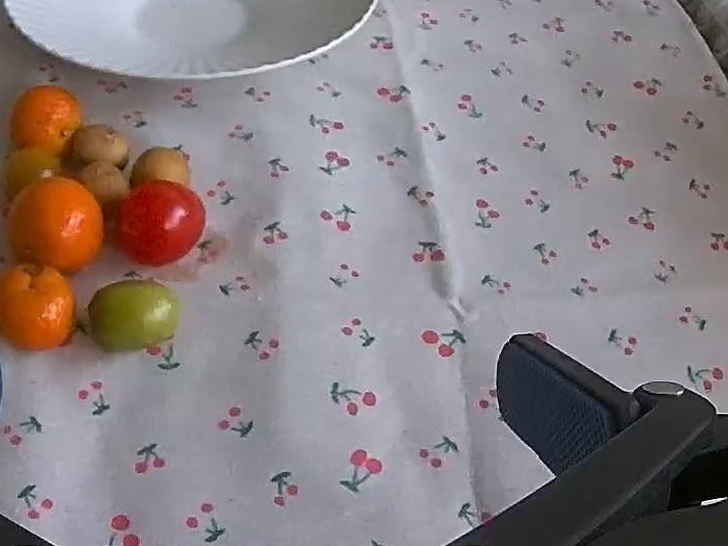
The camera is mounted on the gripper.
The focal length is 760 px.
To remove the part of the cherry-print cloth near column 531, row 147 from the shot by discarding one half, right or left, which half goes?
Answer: Right
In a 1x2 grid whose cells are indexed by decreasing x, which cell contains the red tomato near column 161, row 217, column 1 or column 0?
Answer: Column 1
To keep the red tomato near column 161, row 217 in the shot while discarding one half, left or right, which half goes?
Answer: Right
